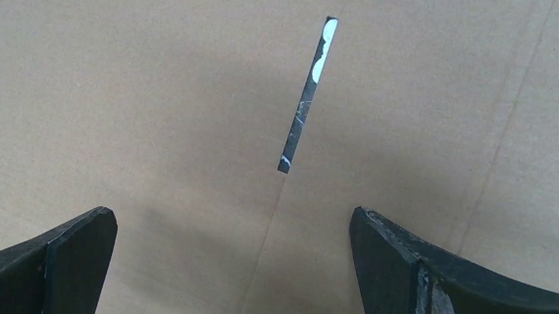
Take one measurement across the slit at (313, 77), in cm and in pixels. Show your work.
True size ≈ 5.9 cm
Edges: (282, 172), (333, 17)
Size in the image = √((333 - 282)² + (172 - 17)²) = 163 px
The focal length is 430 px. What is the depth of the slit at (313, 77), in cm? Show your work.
Distance = focal length · true size / size in the image = 430 · 5.9 / 163 = 15.6 cm
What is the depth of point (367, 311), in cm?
12.9
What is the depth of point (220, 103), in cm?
16.7
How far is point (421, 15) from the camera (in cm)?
14.6
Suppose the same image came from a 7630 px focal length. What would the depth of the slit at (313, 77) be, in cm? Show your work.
Distance = focal length · true size / size in the image = 7630 · 5.9 / 163 = 276.2 cm
